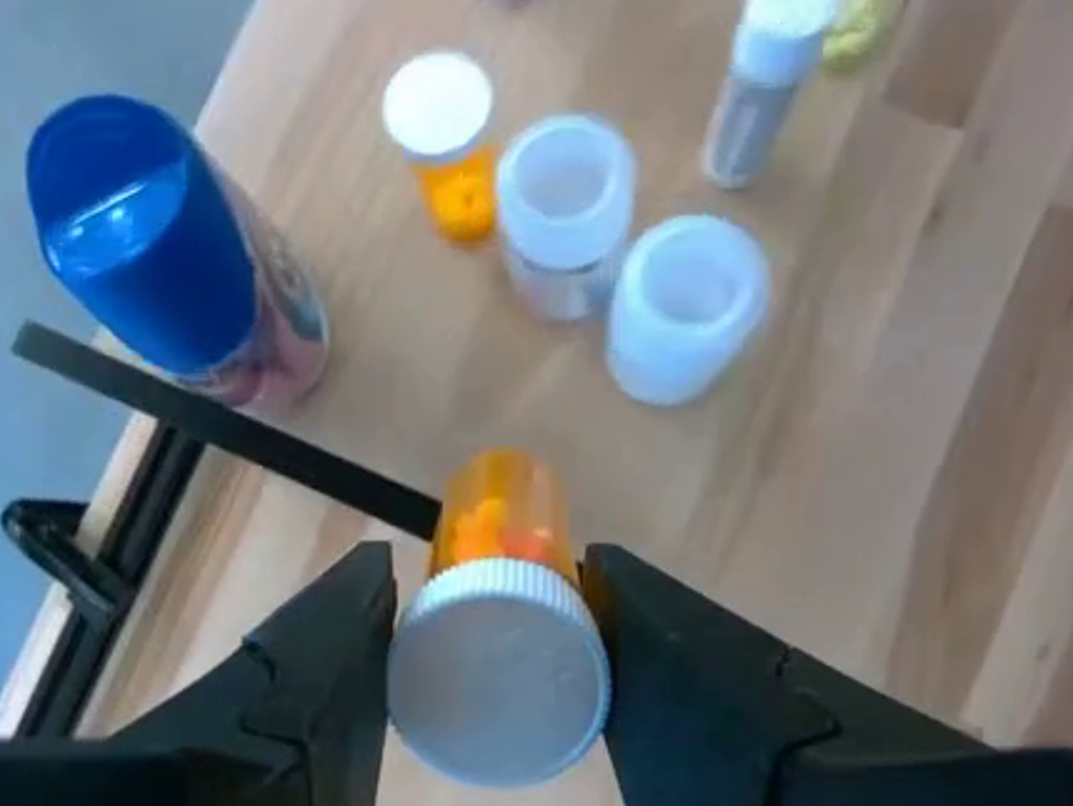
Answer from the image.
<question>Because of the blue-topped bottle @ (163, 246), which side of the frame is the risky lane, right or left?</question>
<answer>left</answer>
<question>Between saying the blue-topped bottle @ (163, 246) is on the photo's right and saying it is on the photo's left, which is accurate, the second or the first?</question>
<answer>the second</answer>
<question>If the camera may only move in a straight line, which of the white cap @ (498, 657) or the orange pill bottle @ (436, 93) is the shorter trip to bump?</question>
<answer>the white cap</answer>
